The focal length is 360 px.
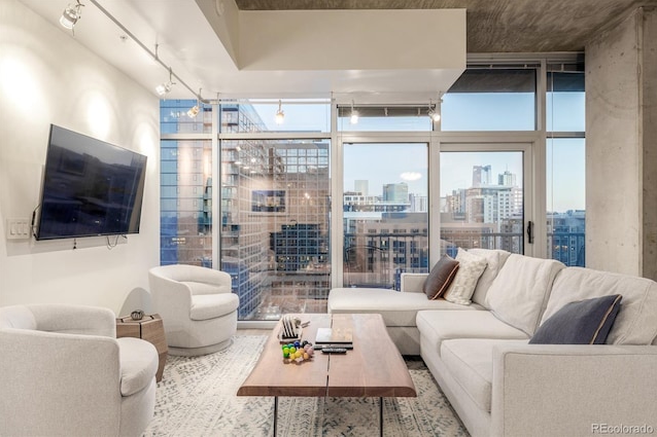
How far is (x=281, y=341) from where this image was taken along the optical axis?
7.61ft

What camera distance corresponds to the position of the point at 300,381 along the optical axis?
174 centimetres

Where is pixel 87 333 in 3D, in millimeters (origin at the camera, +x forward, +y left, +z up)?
(2136, 1446, -691)

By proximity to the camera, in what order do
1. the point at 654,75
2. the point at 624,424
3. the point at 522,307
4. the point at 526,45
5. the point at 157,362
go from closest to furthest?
the point at 624,424 → the point at 157,362 → the point at 522,307 → the point at 654,75 → the point at 526,45

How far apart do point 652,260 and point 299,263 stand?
3378mm

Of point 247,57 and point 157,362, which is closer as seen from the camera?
point 157,362

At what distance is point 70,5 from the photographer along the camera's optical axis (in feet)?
7.38

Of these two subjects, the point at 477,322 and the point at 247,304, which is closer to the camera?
the point at 477,322

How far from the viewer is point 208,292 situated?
12.1 ft

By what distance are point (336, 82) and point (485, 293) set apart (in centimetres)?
243

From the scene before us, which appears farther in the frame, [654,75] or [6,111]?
[654,75]

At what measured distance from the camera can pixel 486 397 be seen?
167cm

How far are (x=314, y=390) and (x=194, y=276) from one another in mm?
2420

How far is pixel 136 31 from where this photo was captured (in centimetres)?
257

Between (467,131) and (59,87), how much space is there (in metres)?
3.84

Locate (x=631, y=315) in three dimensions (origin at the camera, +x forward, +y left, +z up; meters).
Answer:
(1.63, -1.39, -0.44)

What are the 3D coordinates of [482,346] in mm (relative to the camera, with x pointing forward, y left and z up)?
(2138, -923, -766)

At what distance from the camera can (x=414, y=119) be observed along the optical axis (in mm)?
4135

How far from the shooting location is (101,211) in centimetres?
284

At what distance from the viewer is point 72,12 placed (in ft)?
6.39

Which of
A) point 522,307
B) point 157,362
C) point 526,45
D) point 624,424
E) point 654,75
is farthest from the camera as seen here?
point 526,45

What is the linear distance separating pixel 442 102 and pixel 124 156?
3330 mm

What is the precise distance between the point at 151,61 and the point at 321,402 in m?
3.04
